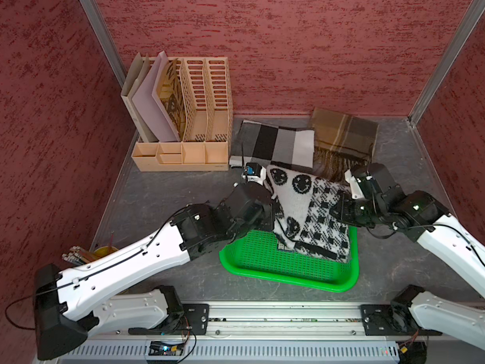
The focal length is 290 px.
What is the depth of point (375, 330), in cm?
73.8
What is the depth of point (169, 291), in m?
0.67
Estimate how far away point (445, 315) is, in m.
0.56
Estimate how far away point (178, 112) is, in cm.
106.6
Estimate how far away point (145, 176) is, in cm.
103.9
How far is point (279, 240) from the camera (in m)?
0.75
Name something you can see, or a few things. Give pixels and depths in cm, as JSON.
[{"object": "left circuit board with wires", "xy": [156, 348], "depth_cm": 73.1}, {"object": "yellow patterned book", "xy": [169, 95], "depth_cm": 101.2}, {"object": "lilac folder", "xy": [159, 125], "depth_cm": 101.2}, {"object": "beige folder", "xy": [145, 135], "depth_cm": 99.3}]
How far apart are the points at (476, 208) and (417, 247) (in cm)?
23.5
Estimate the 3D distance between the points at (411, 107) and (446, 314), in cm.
87.1
